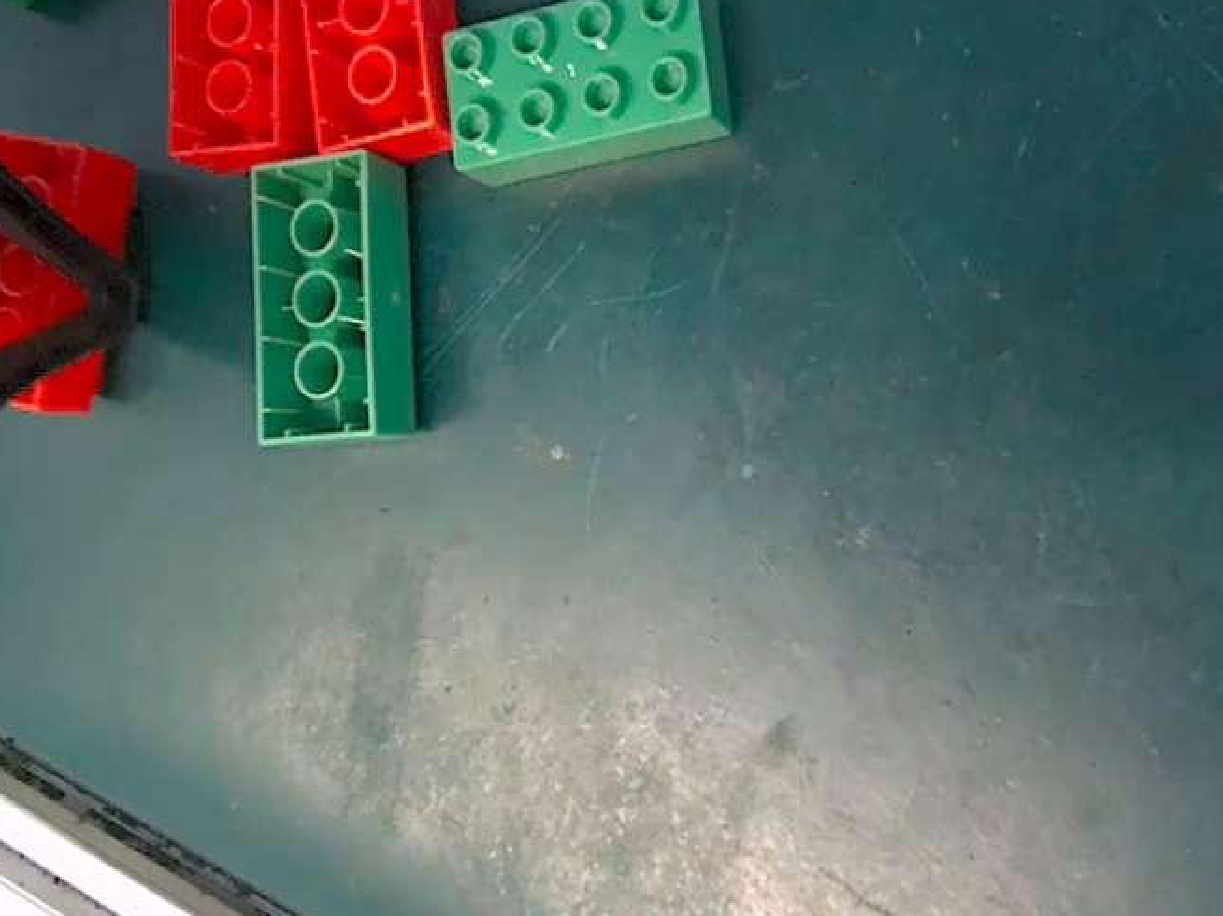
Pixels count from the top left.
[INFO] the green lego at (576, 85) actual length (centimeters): 6.3
